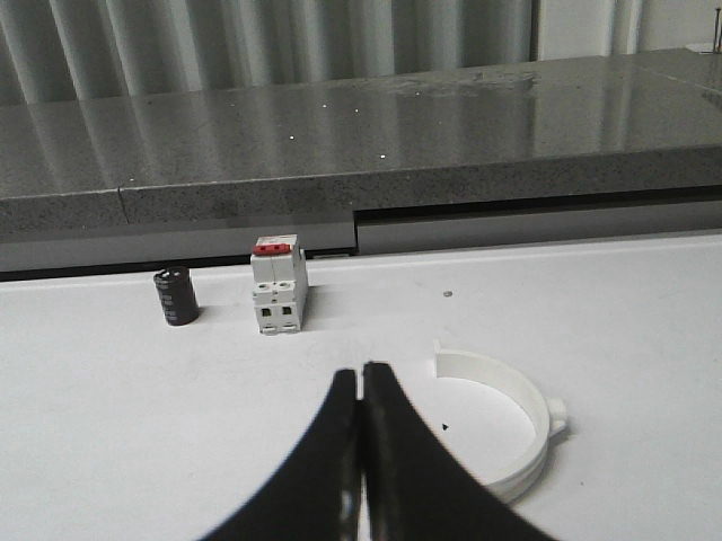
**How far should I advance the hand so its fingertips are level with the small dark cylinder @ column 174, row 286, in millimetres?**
I'd say 343 millimetres.

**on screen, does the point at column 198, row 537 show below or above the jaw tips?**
In the shot, the point at column 198, row 537 is below the jaw tips.

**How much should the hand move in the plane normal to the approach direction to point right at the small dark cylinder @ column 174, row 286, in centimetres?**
Move the gripper 16.4 centimetres to the left and 12.2 centimetres down.

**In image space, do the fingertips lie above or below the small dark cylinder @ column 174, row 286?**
The fingertips appear below the small dark cylinder @ column 174, row 286 in the image.

